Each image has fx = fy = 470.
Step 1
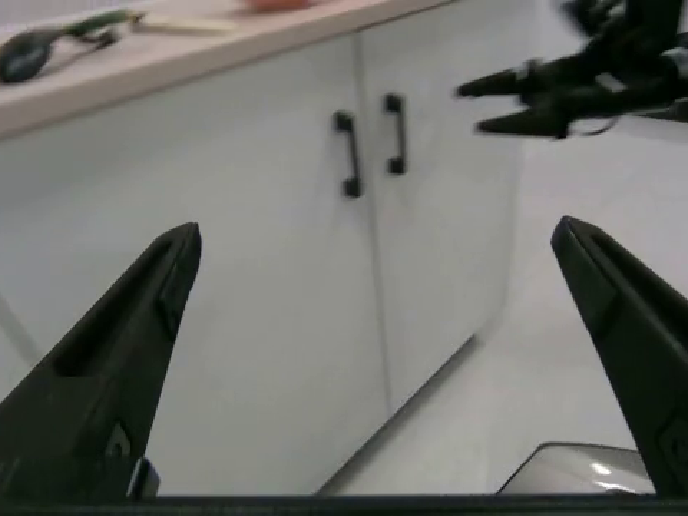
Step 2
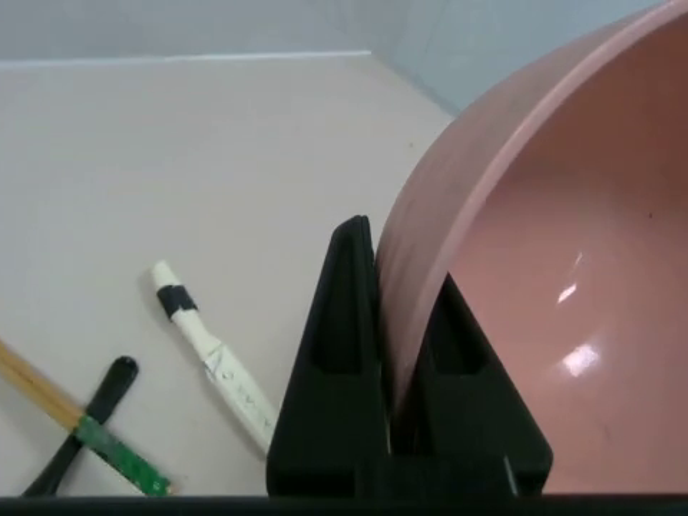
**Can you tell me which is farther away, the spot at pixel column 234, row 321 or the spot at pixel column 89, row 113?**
The spot at pixel column 89, row 113.

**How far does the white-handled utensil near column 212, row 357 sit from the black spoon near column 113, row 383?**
Approximately 2.7 inches.

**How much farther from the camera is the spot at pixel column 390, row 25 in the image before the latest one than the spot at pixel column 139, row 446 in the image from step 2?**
8.9 inches.

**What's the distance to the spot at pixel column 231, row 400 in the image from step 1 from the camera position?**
Approximately 21.4 inches.

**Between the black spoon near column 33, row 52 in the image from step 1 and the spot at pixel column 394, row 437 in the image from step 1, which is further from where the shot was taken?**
The spot at pixel column 394, row 437 in the image from step 1.

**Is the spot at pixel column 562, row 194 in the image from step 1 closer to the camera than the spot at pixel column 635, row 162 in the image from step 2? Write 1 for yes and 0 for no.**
0

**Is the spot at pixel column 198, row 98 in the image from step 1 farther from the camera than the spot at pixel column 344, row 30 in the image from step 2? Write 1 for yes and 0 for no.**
0

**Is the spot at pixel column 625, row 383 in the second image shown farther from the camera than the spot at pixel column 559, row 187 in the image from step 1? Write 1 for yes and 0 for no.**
0

